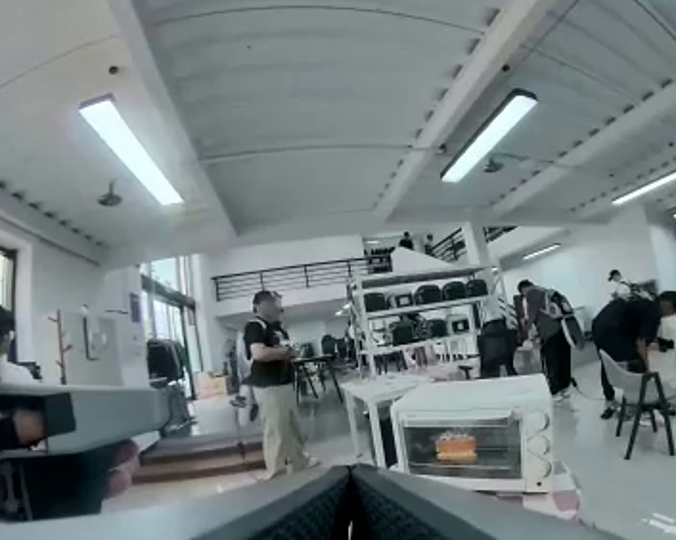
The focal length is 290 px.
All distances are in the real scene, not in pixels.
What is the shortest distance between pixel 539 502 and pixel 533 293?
335.7 cm

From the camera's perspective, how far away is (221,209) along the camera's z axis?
9.438 ft

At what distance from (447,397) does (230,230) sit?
326.0 centimetres

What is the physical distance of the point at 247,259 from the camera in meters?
4.632

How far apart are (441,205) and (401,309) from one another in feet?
6.063

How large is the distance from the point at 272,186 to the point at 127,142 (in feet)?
5.356

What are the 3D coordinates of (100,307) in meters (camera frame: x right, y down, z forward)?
(-3.026, 0.360, 3.105)

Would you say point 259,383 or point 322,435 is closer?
point 259,383

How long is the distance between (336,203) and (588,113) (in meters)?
2.987

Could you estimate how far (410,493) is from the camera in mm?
71

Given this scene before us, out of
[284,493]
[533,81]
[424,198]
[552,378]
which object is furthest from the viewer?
[424,198]

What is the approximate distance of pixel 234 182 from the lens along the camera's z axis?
9.280 ft

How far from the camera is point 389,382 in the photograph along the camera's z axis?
7.720 ft

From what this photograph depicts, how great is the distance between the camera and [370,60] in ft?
5.738

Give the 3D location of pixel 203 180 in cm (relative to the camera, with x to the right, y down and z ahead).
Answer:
(-114.2, -78.5, 237.9)

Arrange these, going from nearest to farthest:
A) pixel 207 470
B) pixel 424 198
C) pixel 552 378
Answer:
pixel 207 470 → pixel 552 378 → pixel 424 198

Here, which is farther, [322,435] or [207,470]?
[322,435]

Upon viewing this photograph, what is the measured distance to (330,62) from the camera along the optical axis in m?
1.726

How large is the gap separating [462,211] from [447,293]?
5.027 feet

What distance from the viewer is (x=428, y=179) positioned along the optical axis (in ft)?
10.978

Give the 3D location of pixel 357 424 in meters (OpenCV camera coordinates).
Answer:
(0.189, 1.603, 2.721)

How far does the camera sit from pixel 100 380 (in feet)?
7.742

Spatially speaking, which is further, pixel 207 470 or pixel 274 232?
pixel 274 232
